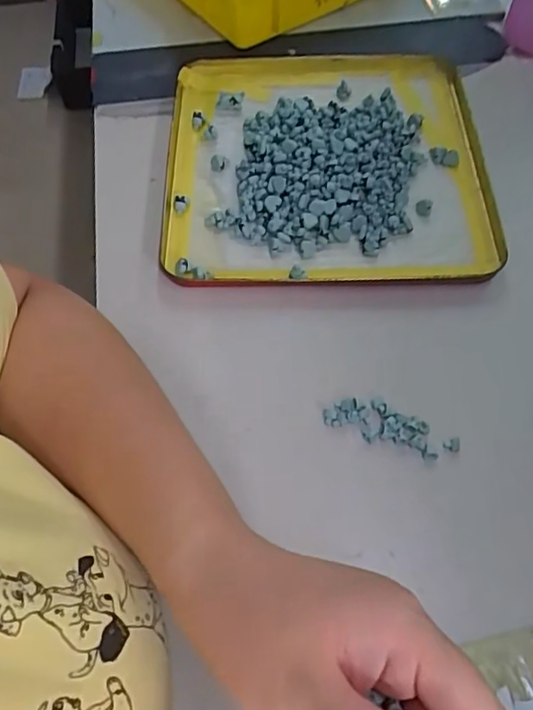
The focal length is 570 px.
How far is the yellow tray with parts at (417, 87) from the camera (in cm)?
43.9
